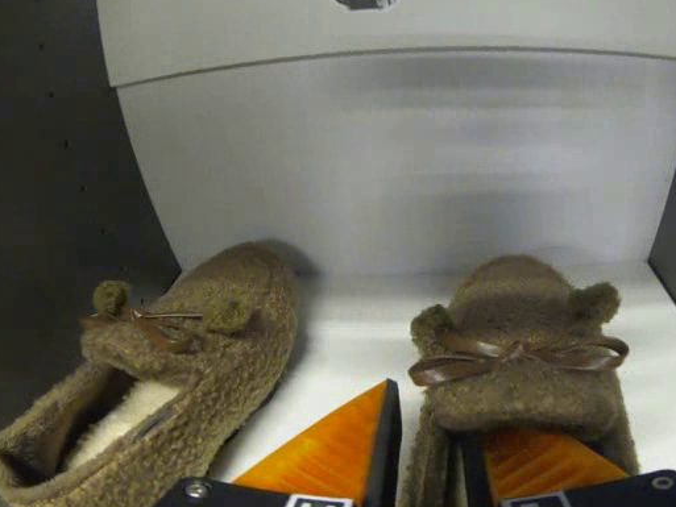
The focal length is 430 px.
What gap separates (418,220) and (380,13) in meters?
0.138

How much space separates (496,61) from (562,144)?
65 mm

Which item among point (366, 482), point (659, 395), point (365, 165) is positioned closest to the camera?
point (366, 482)

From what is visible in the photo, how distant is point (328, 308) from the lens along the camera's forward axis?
274 mm

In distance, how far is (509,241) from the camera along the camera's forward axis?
0.836ft

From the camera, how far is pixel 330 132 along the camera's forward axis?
0.228m

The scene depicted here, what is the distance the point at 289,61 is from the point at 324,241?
0.429ft

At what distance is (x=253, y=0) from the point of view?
0.186 meters

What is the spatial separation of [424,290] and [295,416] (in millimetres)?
124

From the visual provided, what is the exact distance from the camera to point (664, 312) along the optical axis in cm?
20.8

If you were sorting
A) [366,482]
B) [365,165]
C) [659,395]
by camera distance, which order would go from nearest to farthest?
[366,482], [659,395], [365,165]

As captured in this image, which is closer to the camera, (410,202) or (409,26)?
(409,26)

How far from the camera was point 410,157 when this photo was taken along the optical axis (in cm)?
22.9

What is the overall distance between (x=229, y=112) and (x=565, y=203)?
0.679 feet

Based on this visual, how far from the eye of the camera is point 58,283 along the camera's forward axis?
0.199 metres

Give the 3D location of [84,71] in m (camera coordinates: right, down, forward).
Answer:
(-0.157, -0.113, 0.202)

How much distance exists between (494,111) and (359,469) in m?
0.197

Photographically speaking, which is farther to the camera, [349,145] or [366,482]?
[349,145]

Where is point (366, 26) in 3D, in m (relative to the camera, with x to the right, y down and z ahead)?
(0.010, -0.128, 0.187)

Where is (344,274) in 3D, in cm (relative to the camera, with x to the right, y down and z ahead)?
(0.4, 1.7, 29.7)

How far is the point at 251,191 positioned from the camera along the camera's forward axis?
265mm

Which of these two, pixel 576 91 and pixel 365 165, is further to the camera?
pixel 365 165

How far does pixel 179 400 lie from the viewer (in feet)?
0.481
